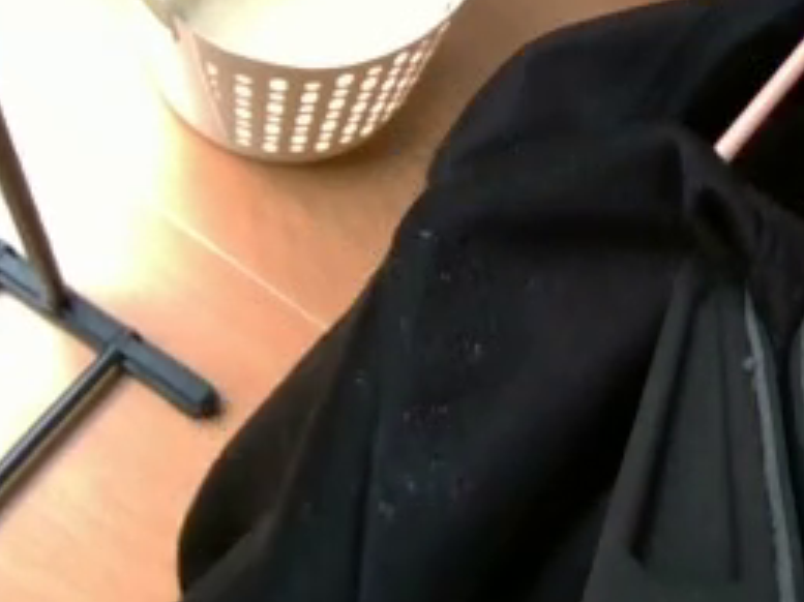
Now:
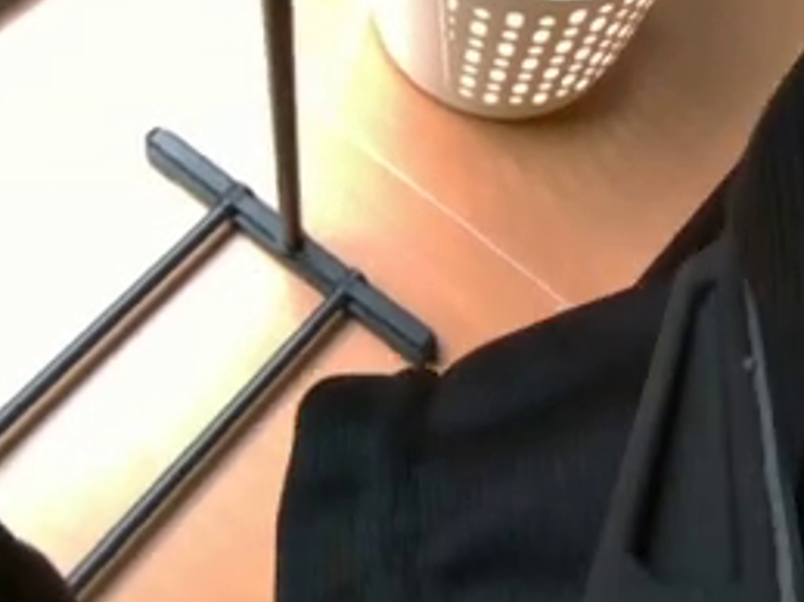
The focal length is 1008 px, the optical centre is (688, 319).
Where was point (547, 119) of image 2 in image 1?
[334, 162]
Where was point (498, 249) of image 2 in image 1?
[283, 296]
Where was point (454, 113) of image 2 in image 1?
[236, 157]
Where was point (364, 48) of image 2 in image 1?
[143, 87]
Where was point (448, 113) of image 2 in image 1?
[230, 157]
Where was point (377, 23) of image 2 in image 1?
[150, 67]
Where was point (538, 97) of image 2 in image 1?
[320, 145]
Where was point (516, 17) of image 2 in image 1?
[280, 82]
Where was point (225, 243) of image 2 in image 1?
out of view
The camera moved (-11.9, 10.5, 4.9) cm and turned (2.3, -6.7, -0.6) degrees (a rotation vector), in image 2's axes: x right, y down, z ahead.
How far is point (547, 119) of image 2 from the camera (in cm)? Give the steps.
In image 1: (334, 162)
Lens distortion: small
Corrected for the turn = (334, 162) rotated by (-2.3, 6.7, 0.6) degrees = (465, 205)
Parallax in y = 205 − 119 = 86 px
Pixels from centre = 205 − 319 = -114 px
Depth = (focal length × move down − pixels from centre × move ahead) ÷ parallax = (1008 × 10.5 − (-114) × 4.9) ÷ 86 = (10584 − (-558.6)) ÷ 86 = 11142.6 ÷ 86 = 129.6 cm
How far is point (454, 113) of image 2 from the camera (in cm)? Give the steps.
In image 1: (236, 157)
Lens distortion: small
Corrected for the turn = (236, 157) rotated by (-2.3, 6.7, 0.6) degrees = (375, 201)
Parallax in y = 201 − 113 = 88 px
Pixels from centre = 201 − 319 = -118 px
Depth = (focal length × move down − pixels from centre × move ahead) ÷ parallax = (1008 × 10.5 − (-118) × 4.9) ÷ 88 = (10584 − (-578.2)) ÷ 88 = 11162.2 ÷ 88 = 126.8 cm
